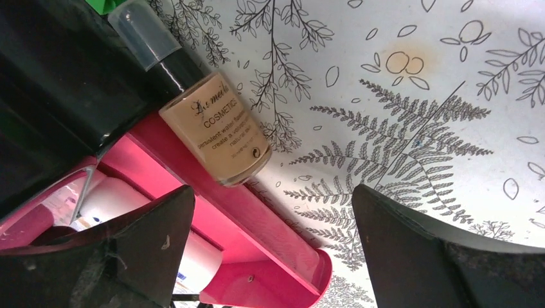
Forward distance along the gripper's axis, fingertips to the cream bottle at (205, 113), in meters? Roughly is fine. 0.02
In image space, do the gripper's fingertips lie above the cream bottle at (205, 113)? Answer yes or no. No.
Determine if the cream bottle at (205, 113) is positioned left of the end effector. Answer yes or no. Yes.
